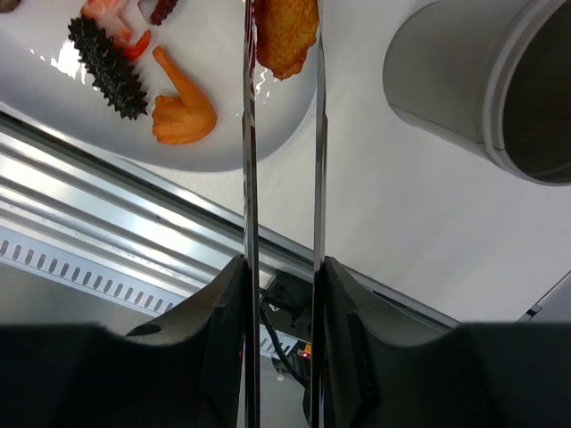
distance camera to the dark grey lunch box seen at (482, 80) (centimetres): 17.7
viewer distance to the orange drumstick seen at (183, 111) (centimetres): 27.0
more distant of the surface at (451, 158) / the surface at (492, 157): surface at (451, 158)
